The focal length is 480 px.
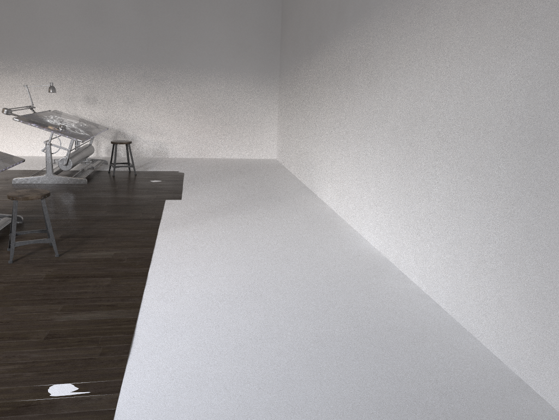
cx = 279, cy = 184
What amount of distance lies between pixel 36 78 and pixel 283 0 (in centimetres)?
479

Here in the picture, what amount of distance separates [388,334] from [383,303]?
44 cm

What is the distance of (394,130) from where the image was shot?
411cm

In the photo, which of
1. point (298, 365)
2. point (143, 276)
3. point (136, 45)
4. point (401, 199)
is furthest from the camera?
point (136, 45)

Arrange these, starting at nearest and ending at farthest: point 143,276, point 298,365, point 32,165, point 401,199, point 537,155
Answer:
point 537,155
point 298,365
point 143,276
point 401,199
point 32,165

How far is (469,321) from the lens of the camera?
2993mm

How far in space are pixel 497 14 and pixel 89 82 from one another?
313 inches

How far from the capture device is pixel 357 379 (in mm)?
2455

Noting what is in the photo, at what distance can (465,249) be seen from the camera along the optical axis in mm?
3031

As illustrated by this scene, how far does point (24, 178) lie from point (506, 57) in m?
6.27

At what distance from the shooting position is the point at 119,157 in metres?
9.38

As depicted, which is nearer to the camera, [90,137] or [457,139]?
[457,139]

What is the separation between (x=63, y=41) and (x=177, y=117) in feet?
7.97

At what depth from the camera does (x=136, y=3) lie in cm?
890

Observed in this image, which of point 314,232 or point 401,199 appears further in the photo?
point 314,232

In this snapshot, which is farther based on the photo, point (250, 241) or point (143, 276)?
point (250, 241)

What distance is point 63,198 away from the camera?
5.95 m

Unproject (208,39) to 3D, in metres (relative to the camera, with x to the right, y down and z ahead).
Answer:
(-1.35, -2.77, 9.24)

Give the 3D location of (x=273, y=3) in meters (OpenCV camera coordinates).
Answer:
(-0.11, -3.50, 9.32)

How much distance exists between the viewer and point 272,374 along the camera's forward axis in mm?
2468

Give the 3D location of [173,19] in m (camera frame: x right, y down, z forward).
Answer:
(-1.98, -3.09, 9.07)

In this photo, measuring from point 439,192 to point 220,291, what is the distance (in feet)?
5.55

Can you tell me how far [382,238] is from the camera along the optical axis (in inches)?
172
